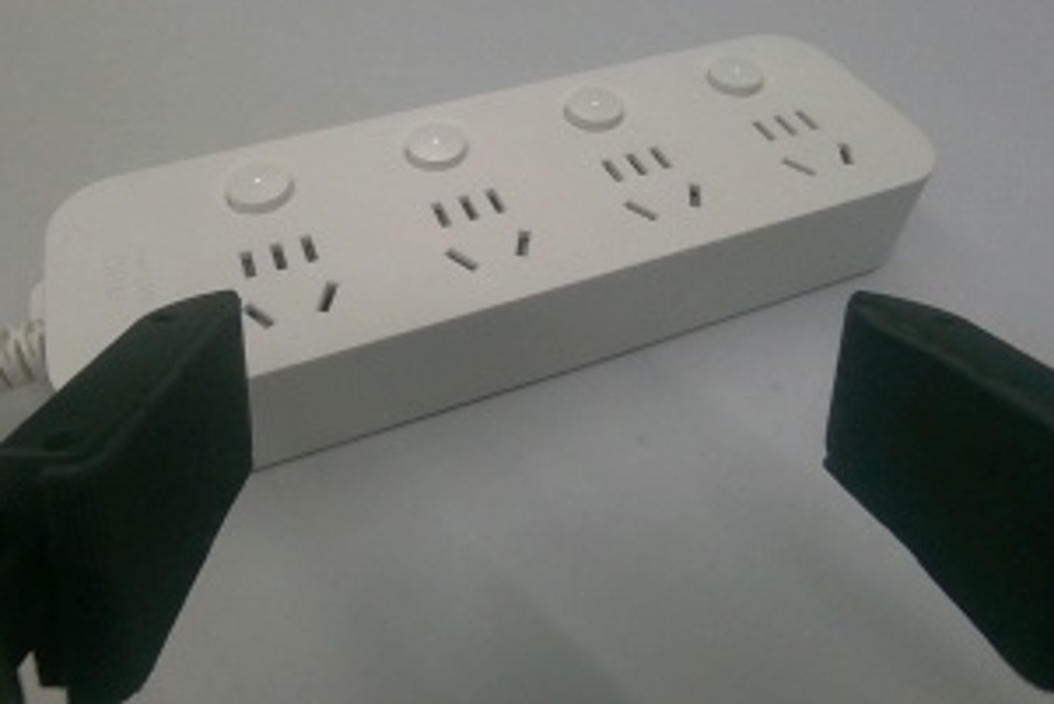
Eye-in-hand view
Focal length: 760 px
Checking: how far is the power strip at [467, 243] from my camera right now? Its depth is about 16.0 cm.
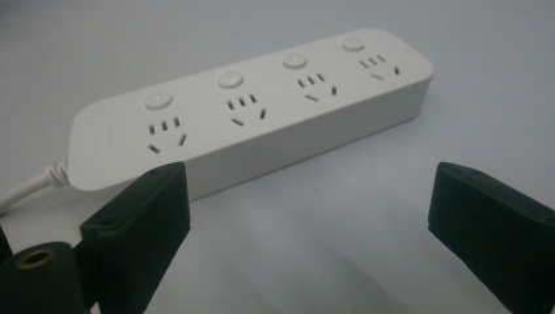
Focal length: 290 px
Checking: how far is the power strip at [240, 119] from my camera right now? Its depth is about 14.5 cm.
